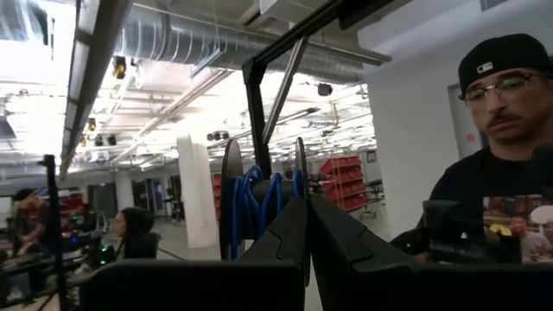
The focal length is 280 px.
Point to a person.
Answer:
[492, 173]

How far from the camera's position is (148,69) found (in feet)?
11.123

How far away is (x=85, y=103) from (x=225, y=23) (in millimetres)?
1460

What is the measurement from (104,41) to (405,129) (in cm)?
311.4

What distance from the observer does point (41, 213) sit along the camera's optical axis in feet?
9.550

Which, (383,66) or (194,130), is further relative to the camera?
(194,130)

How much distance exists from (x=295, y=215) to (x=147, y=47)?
2658 mm

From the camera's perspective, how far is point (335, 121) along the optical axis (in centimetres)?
486.6

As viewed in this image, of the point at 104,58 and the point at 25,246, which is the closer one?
the point at 104,58

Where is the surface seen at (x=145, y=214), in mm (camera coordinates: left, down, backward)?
(1113, 478, -2337)

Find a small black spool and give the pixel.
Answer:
(258, 203)

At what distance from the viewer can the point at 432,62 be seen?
3.043 meters

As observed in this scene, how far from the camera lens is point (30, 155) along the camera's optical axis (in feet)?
14.430

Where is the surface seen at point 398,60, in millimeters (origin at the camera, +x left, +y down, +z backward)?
(-1442, -1159, -3331)

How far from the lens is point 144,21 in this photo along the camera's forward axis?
7.197 feet

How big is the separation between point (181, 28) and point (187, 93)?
77.46 inches

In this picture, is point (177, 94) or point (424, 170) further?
point (177, 94)

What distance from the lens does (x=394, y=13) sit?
128.76 inches

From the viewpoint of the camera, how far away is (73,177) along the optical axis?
4798 millimetres
